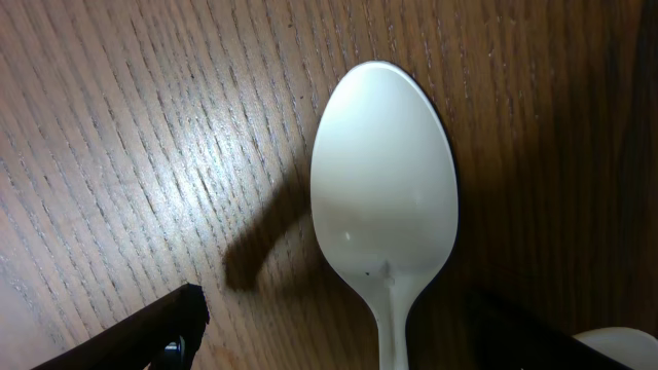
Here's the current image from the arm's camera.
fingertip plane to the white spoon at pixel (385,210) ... 0.3 inches.
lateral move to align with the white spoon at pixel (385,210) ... Right by 0.6 inches.
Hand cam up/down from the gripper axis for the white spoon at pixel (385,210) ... Up.
